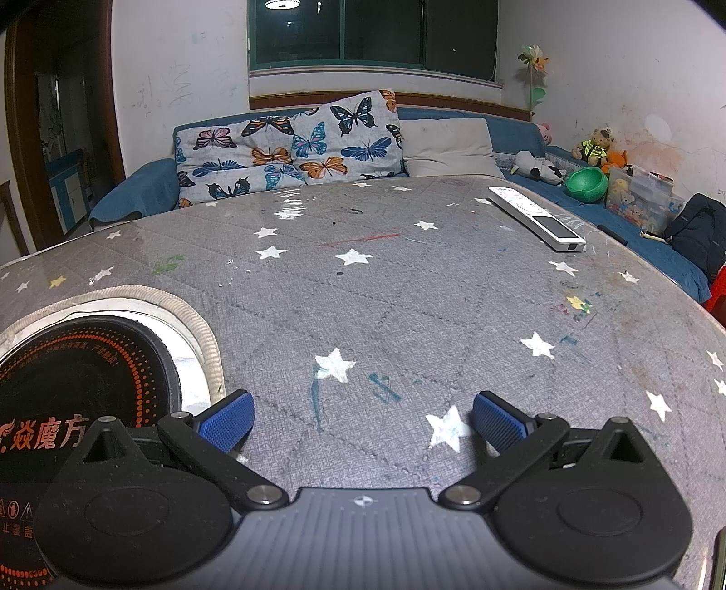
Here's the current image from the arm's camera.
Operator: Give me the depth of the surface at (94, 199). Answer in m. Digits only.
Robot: 2.535
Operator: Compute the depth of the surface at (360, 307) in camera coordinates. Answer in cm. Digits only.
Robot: 21.9
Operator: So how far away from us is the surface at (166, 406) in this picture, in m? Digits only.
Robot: 0.153
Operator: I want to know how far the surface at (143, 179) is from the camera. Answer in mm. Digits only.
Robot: 1097
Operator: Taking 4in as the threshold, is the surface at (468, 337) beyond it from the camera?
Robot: yep
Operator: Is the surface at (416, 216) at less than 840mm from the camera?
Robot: yep
